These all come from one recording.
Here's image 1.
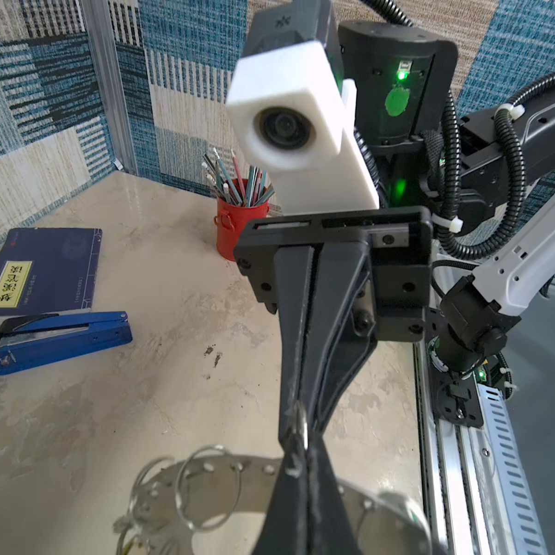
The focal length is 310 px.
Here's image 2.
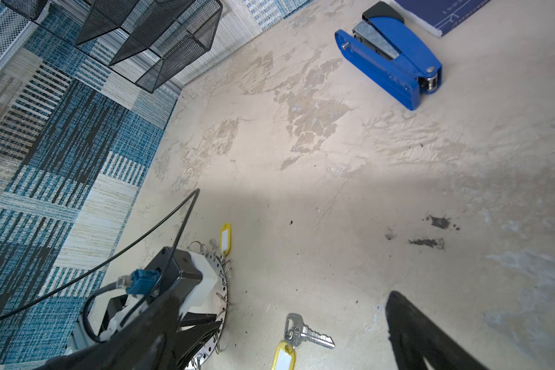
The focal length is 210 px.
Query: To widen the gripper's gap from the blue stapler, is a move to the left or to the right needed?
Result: Left.
